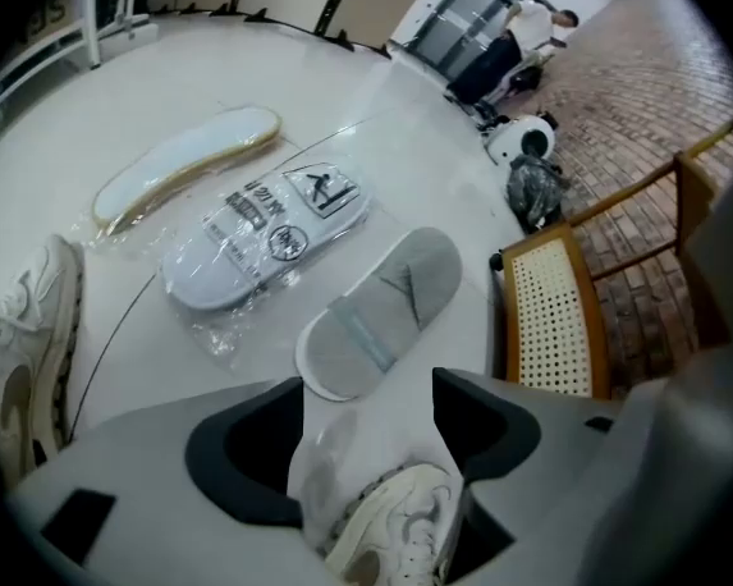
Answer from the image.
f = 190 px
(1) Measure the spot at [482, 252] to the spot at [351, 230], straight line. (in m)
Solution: 0.302 m.
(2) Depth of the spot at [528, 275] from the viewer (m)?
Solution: 0.292 m.
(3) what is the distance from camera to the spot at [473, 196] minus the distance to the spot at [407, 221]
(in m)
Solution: 0.168 m.
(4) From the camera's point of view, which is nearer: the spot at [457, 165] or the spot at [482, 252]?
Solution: The spot at [482, 252].
